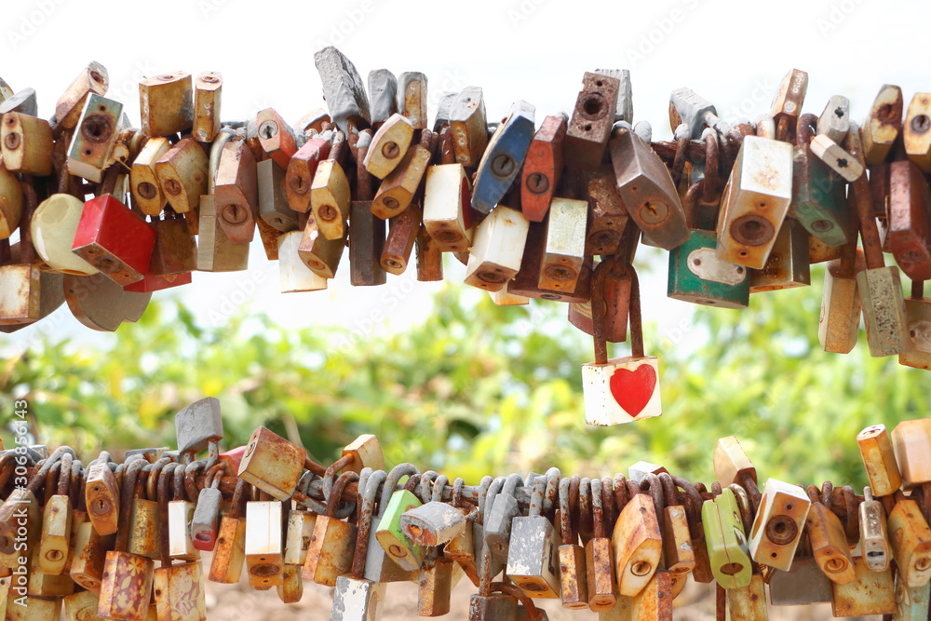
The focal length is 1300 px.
How wide does the red padlock at pixel (114, 240) measure?
3.6 centimetres.
how long is the thing, the gray metal lock at pixel (534, 550)
6.0 centimetres.
